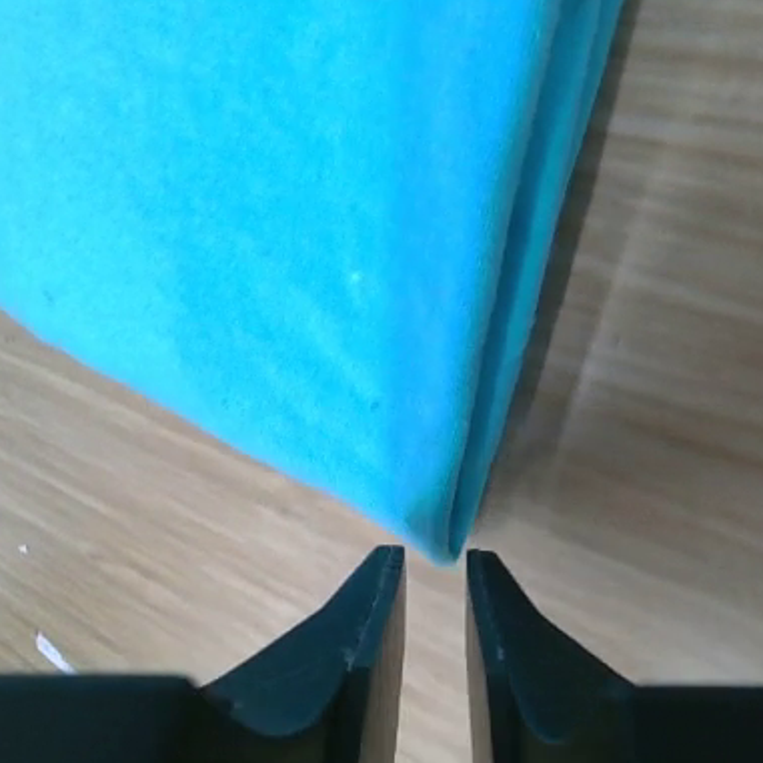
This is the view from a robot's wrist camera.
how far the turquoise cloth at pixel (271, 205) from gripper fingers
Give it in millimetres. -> 70mm
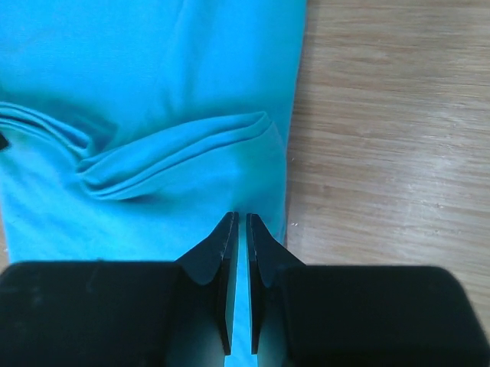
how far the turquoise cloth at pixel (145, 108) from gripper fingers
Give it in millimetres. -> 83mm
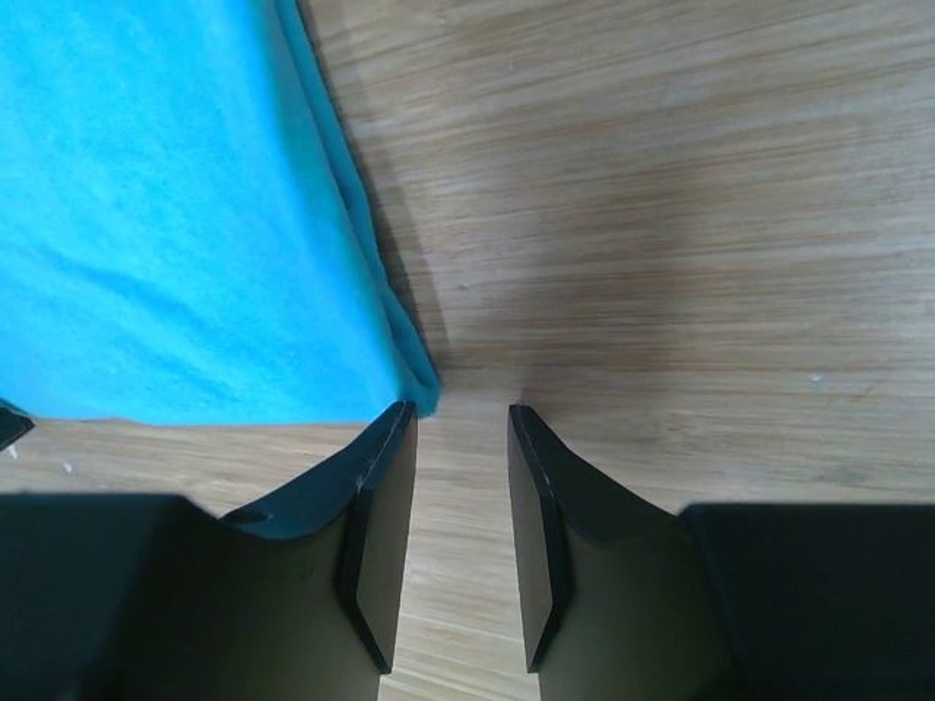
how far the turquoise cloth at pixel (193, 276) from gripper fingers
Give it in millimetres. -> 85mm
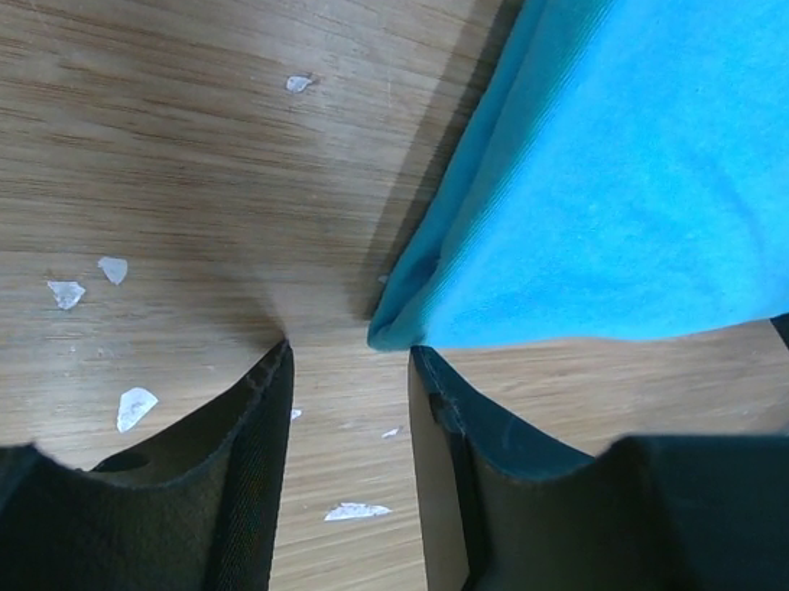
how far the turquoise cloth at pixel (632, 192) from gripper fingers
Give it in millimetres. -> 85mm
